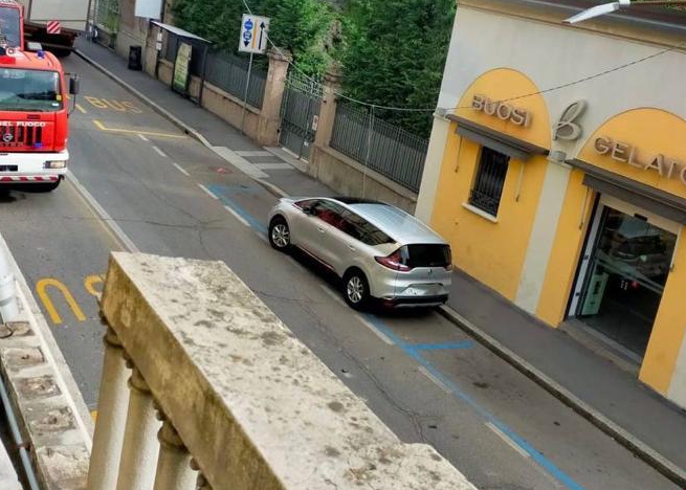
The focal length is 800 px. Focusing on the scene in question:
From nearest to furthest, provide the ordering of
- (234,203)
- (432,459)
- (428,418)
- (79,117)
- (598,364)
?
1. (432,459)
2. (428,418)
3. (598,364)
4. (234,203)
5. (79,117)

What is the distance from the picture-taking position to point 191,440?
292 centimetres

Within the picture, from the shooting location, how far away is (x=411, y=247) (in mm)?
13836

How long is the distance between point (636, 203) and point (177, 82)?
71.0 feet

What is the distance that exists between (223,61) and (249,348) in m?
26.8

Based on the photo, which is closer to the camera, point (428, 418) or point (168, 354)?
point (168, 354)

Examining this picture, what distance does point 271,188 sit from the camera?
20788 mm

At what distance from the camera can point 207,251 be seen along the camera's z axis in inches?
607

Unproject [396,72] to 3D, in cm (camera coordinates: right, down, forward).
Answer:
(140, -450, 2061)

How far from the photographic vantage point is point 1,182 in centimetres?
1564

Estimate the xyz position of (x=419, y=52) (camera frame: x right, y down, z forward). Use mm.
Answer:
(1941, -4876, 19995)

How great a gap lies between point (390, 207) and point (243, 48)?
12.9 metres

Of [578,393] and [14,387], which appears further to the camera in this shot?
[578,393]

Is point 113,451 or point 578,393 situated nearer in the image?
point 113,451

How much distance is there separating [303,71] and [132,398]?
2438 centimetres

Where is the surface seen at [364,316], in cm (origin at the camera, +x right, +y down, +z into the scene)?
(39, 126, 1431)

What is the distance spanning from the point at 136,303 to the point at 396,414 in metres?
8.17

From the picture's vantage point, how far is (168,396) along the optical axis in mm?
3099

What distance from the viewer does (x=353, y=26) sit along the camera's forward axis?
2148 cm

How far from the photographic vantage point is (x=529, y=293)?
1550cm

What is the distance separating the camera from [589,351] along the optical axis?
1447 centimetres

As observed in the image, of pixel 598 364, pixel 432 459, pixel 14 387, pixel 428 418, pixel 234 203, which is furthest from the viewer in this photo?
pixel 234 203

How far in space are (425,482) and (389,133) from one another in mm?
17914
